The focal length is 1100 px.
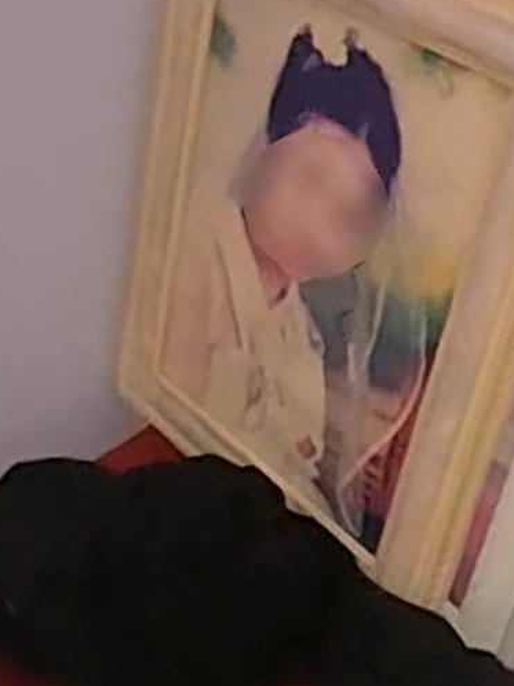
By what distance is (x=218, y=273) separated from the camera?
1.08 meters

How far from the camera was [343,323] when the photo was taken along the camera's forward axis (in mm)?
935

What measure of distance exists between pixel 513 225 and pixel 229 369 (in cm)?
39.2

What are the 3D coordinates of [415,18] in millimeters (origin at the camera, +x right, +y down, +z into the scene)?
(117, -240, 805)

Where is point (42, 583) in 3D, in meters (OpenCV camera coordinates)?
(-0.194, 0.218, 1.022)

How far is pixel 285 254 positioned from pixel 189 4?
236 millimetres

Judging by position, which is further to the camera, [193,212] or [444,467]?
[193,212]

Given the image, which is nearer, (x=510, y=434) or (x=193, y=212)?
(x=510, y=434)

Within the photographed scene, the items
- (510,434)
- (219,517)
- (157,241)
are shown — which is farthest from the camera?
(157,241)

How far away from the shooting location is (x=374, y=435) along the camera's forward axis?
3.052 feet

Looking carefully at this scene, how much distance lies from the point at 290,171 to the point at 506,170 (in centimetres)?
23.1

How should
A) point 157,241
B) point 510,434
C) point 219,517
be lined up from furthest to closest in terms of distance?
point 157,241
point 219,517
point 510,434

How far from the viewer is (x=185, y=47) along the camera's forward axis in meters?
1.01

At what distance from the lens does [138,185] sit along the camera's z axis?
1.13 m

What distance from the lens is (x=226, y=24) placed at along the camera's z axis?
0.95m

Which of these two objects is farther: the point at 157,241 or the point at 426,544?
the point at 157,241

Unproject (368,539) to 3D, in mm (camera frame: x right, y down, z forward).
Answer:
(98, 171, 962)

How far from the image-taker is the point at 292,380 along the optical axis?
3.336 ft

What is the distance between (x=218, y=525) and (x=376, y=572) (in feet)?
0.49

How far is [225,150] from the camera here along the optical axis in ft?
3.36

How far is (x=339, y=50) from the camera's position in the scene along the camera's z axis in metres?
0.86

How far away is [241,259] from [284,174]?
138 mm

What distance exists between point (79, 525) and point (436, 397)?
0.36 m
